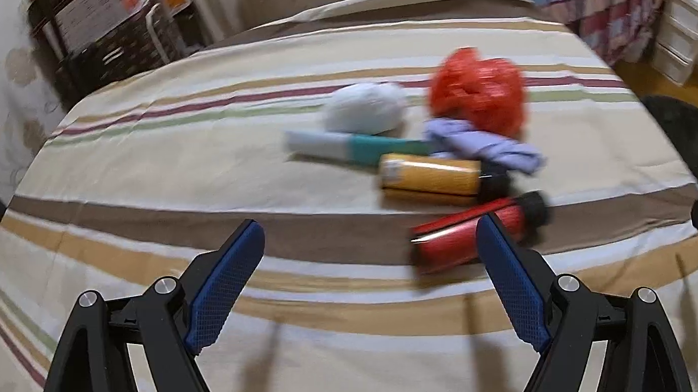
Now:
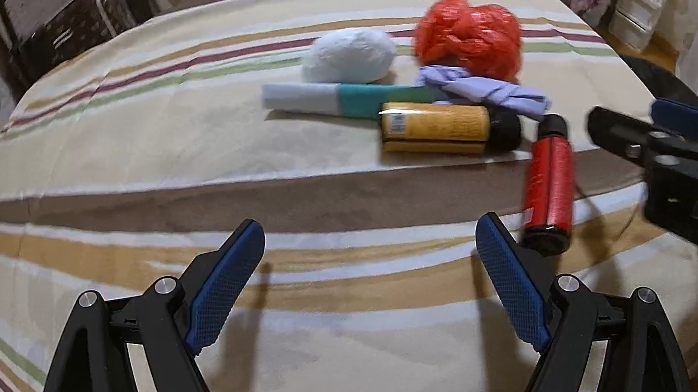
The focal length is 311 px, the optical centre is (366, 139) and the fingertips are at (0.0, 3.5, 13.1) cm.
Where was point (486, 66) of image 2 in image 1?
[488, 120]
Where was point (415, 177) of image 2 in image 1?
[407, 222]
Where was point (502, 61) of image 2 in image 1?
[503, 115]
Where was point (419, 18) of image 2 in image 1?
[437, 69]
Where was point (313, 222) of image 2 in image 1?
[314, 253]
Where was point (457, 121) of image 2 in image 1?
[448, 176]
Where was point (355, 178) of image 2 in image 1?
[354, 218]
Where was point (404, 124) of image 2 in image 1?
[399, 175]
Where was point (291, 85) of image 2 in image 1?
[309, 132]
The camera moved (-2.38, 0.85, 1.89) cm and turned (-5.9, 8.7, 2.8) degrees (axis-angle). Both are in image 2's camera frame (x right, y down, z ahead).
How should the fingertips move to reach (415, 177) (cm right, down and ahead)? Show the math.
Same point in image 1: (407, 222)
Lens distortion: small
Corrected for the turn = (407, 222) rotated by (5.9, -8.7, -2.8) degrees = (362, 187)
Parallax in x = 362 - 415 = -53 px
Pixels from centre = 362 - 366 = -4 px
Depth = (focal length · move right - pixels from centre · move ahead) / parallax = (311 · (-2.38) - (-4) · 1.89) / (-53) = (-740.18 - (-7.56)) / (-53) = -732.62 / (-53) = 13.8 cm
Right of the camera = (x - centre x) · depth / focal length = (415 - 366) · 13.8 / 311 = 2.2 cm
Down from the camera = (y - centre y) · depth / focal length = (177 - 139) · 13.8 / 311 = 1.7 cm
From the fingertips = (right, down, depth) - fingertips = (2.2, 1.7, 13.8) - (0.0, 3.5, 13.1) = (2.2, -1.8, 0.7) cm
Between the fingers? maybe
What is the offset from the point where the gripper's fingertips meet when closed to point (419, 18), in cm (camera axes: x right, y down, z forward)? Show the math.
Same point in image 1: (437, 69)
Lens distortion: small
Corrected for the turn = (437, 69) rotated by (5.9, -8.7, -2.8) degrees = (386, 34)
Parallax in x = 386 - 419 = -33 px
Pixels from centre = 386 - 366 = 20 px
Depth = (focal length · move right - pixels from centre · move ahead) / parallax = (311 · (-2.38) - 20 · 1.89) / (-33) = (-740.18 - 37.8) / (-33) = -777.98 / (-33) = 23.6 cm
Right of the camera ≈ 4.3 cm
Down from the camera ≈ -9.8 cm
From the fingertips = (right, down, depth) - fingertips = (4.3, -9.8, 23.6) - (0.0, 3.5, 13.1) = (4.3, -13.3, 10.5) cm
Between the fingers? no
